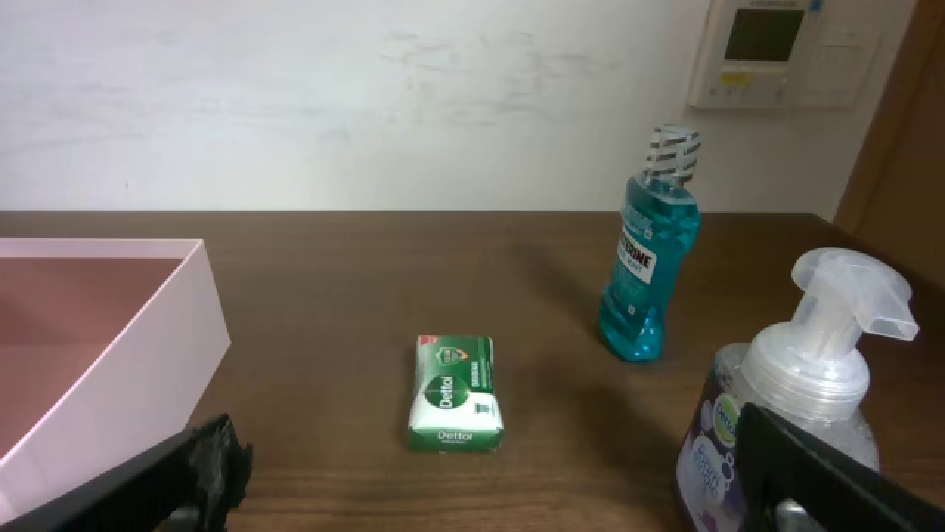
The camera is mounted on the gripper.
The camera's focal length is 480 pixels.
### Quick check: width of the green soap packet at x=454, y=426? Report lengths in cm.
5 centimetres.

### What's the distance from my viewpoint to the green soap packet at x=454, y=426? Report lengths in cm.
28 centimetres.

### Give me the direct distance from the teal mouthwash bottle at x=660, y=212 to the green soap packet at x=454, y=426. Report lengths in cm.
20 centimetres.

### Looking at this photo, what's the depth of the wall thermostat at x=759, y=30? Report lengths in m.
0.55 metres.

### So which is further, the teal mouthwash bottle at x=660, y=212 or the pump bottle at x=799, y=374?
The teal mouthwash bottle.

